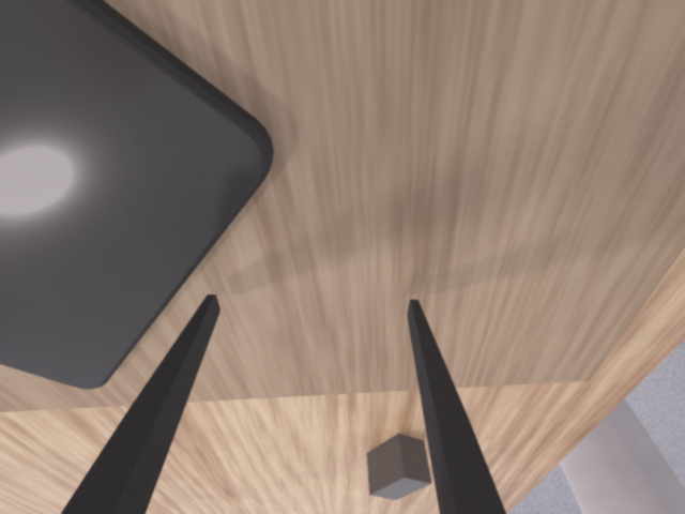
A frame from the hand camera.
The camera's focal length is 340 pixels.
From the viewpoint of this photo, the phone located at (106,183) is 9 centimeters away.
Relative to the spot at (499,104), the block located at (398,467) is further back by 11 centimeters.
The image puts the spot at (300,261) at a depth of 12 centimeters.
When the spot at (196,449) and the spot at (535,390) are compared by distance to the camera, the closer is the spot at (535,390).
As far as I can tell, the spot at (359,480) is 26 centimeters from the camera.
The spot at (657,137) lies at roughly 9 centimeters from the camera.
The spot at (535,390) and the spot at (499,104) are 16 centimeters apart.
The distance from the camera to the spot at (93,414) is 19 centimeters.
